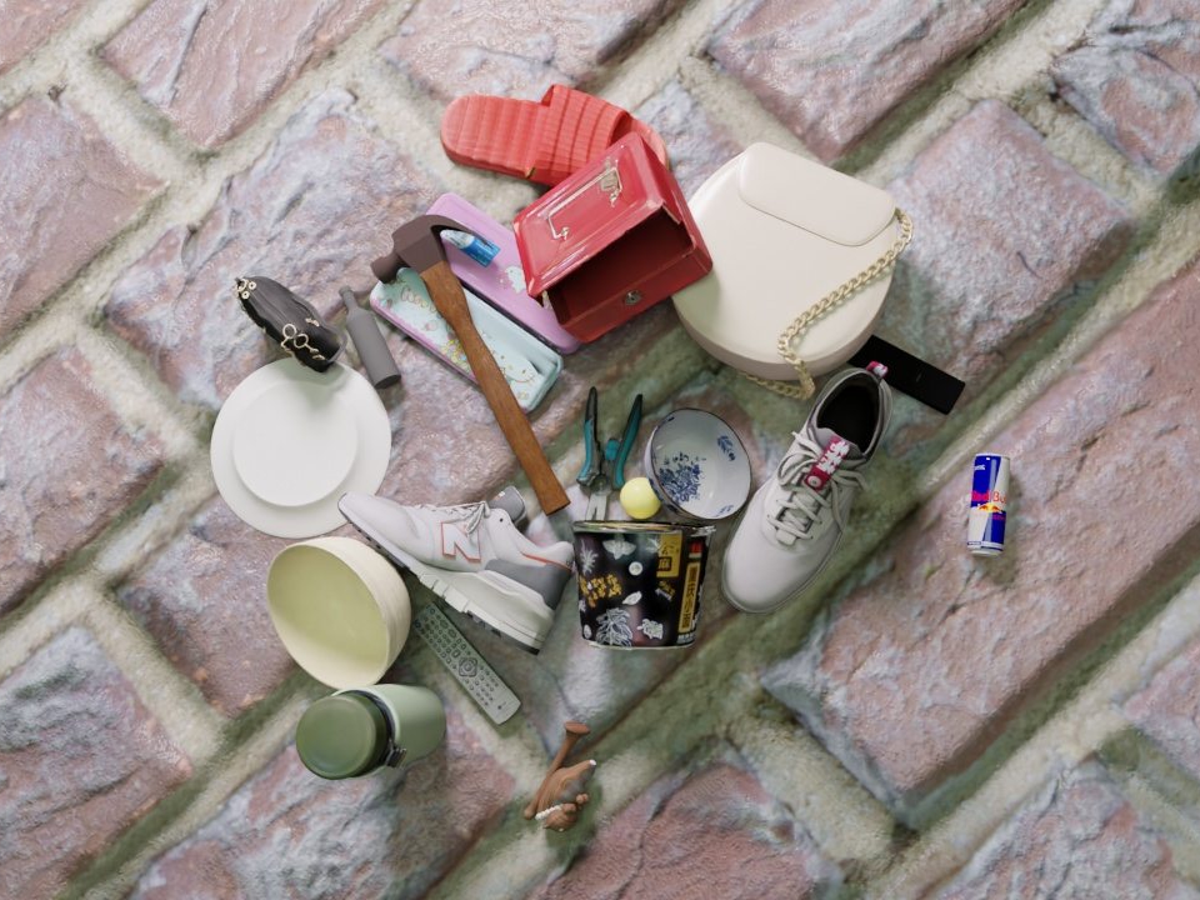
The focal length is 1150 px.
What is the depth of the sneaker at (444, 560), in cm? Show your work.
Opposite edges: (344, 495), (540, 649)
Actual span across the line of sight ≈ 24.0 cm
Apparent span = sqrt((540 - 344)^2 + (649 - 495)^2) = 249 px
Depth = focal length * actual span / apparent span = 1150 * 24.0 / 249 = 110.8 cm
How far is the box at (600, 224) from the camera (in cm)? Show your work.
Opposite edges: (526, 292), (686, 201)
Actual span across the line of sight ≈ 17.3 cm
Apparent span = sqrt((686 - 526)^2 + (292 - 201)^2) = 184 px
Depth = focal length * actual span / apparent span = 1150 * 17.3 / 184 = 108.1 cm
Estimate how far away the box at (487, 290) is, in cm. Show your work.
Opposite edges: (375, 284), (541, 402)
Actual span across the line of sight ≈ 20.7 cm
Apparent span = sqrt((541 - 375)^2 + (402 - 284)^2) = 204 px
Depth = focal length * actual span / apparent span = 1150 * 20.7 / 204 = 116.7 cm
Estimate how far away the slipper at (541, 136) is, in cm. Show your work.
Opposite edges: (447, 154), (656, 131)
Actual span across the line of sight ≈ 21.6 cm
Apparent span = sqrt((656 - 447)^2 + (154 - 131)^2) = 210 px
Depth = focal length * actual span / apparent span = 1150 * 21.6 / 210 = 118.3 cm
